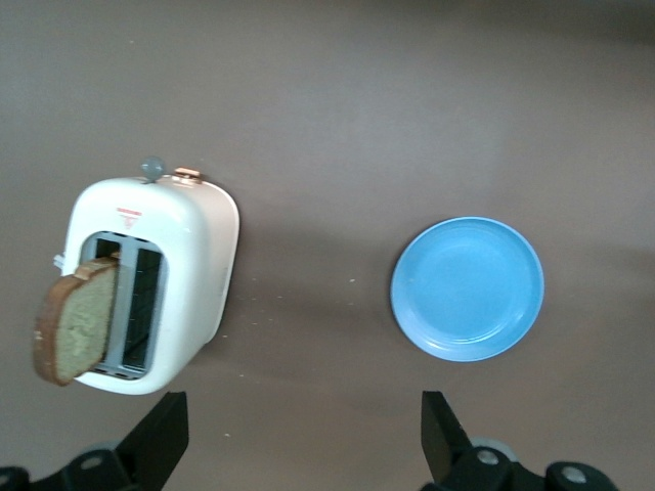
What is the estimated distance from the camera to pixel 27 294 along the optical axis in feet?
1.856

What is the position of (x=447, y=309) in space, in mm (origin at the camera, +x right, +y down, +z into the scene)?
(162, 83, 549)

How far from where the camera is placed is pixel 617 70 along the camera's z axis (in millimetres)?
494

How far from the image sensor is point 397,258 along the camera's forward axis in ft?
1.782

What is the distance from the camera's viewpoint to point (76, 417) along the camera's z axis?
1.967ft

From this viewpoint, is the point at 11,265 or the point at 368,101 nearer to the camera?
the point at 368,101

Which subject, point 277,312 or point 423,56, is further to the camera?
point 277,312

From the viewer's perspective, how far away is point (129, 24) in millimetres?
498

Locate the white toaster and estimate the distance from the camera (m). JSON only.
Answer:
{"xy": [195, 257], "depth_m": 0.395}

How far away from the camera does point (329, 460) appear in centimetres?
60.2

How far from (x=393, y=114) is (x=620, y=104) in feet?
0.949

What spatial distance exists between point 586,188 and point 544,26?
21.3 centimetres

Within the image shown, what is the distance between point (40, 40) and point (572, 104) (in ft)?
2.250

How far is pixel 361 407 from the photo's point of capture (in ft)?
1.917

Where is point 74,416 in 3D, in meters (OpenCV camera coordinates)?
(-0.391, 0.255, 0.599)

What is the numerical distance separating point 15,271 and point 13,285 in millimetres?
22

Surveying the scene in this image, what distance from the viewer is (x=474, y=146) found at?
51.5 centimetres
